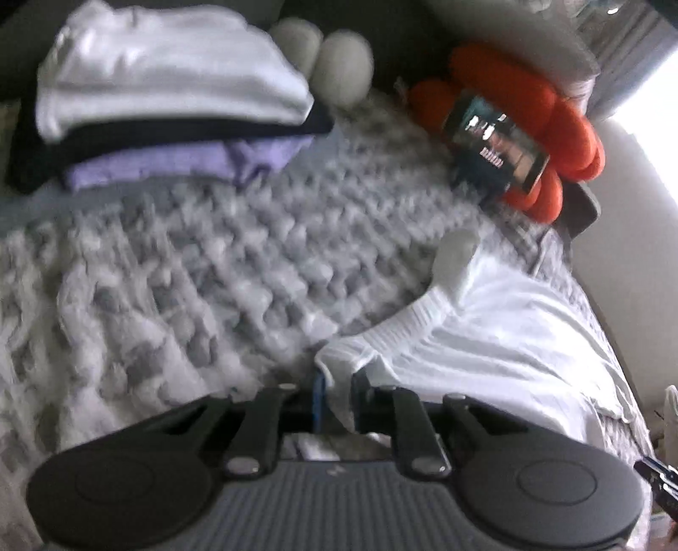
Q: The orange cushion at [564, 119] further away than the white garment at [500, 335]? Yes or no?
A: yes
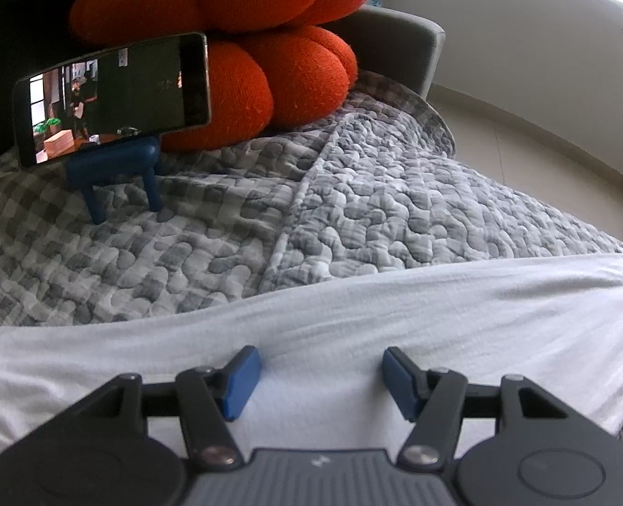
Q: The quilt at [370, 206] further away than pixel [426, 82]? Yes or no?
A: no
